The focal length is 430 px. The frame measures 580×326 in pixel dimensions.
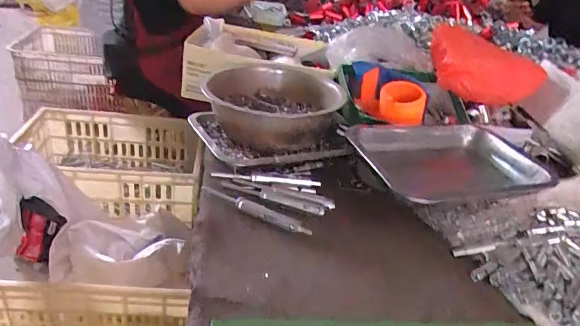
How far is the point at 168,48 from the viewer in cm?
129.3

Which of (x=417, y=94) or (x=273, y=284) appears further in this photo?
(x=417, y=94)

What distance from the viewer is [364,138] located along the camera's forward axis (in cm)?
62.4

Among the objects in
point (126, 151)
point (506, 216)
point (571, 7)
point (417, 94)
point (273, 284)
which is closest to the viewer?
point (273, 284)

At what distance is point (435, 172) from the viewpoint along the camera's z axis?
696 millimetres

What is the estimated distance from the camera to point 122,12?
61.38 inches

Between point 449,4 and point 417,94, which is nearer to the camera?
point 417,94

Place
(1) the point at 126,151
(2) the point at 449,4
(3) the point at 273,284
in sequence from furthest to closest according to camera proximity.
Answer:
1. (1) the point at 126,151
2. (2) the point at 449,4
3. (3) the point at 273,284

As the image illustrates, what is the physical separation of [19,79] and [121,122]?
0.640m

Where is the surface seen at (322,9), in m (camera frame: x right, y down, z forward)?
(0.114, -0.541, 1.515)

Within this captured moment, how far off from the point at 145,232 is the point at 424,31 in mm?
862

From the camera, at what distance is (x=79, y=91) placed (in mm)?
1649

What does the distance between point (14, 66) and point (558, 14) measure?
2119 mm

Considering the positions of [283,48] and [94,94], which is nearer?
[283,48]

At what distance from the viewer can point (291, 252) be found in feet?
1.641

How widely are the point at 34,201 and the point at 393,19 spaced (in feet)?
3.429

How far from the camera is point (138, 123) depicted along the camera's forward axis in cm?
133.2

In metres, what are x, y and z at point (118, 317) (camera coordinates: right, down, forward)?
(-0.339, 0.306, 0.852)

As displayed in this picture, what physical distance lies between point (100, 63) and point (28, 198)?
764mm

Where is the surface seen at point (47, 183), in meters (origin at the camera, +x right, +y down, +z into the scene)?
(-0.523, 0.044, 0.927)

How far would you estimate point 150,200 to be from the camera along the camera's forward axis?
113.3 centimetres

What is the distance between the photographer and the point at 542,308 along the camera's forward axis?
469mm

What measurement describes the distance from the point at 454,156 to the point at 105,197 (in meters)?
0.864
